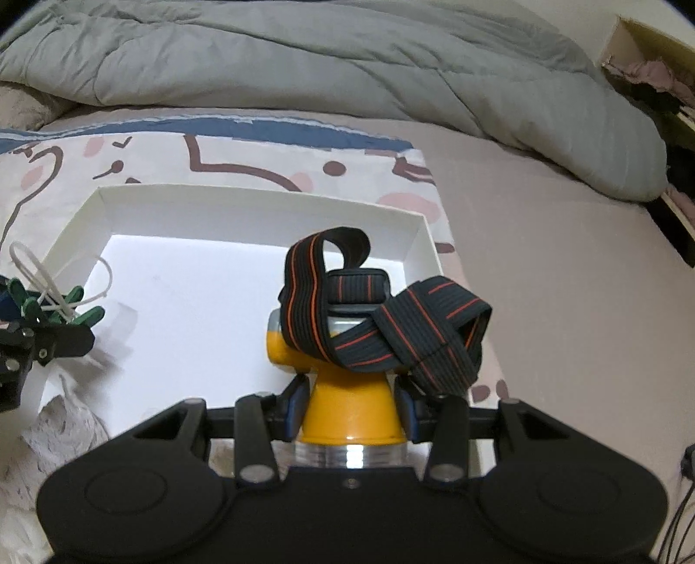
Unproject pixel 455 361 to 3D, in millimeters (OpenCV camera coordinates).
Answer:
(33, 20, 103)

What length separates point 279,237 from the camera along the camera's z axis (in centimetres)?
24.1

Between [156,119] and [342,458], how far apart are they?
19.20 inches

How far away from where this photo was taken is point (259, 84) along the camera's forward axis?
40.2cm

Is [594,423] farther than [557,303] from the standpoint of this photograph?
No

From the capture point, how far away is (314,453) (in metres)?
0.103

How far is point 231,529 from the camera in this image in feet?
0.131

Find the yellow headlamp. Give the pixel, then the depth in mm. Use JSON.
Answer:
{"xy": [348, 391], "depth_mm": 114}

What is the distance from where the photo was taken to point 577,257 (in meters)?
0.376

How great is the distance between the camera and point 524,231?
0.375 metres

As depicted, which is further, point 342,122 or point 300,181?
point 342,122

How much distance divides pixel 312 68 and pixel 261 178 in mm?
275

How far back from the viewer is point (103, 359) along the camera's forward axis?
0.161m

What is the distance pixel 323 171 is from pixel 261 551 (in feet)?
1.108

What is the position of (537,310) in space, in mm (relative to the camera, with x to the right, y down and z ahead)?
(185, 9, 293)

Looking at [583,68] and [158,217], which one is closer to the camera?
[158,217]

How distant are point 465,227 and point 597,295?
8.16 inches

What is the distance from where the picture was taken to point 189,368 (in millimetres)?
175
